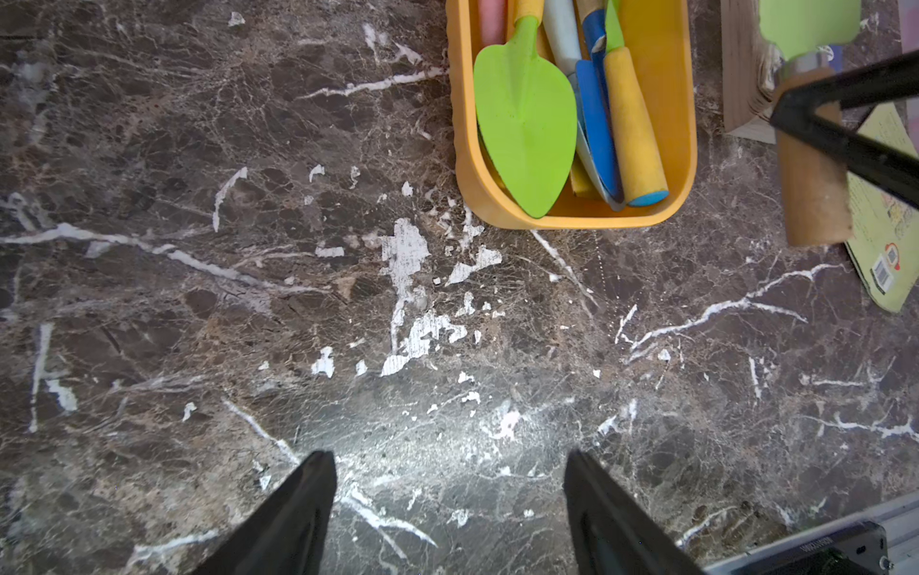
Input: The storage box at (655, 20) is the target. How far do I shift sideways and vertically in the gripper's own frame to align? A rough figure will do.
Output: Right by 146 millimetres; up by 142 millimetres
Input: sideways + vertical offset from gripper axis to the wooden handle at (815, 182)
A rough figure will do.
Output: Right by 172 millimetres; up by 60 millimetres
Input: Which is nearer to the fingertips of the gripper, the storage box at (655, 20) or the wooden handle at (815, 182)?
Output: The wooden handle
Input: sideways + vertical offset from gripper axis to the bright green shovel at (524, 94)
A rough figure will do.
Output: Right by 48 millimetres; up by 97 millimetres
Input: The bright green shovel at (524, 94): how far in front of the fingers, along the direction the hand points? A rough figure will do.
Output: 172 millimetres
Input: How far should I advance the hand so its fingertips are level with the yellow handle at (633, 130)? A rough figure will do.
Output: 179 millimetres
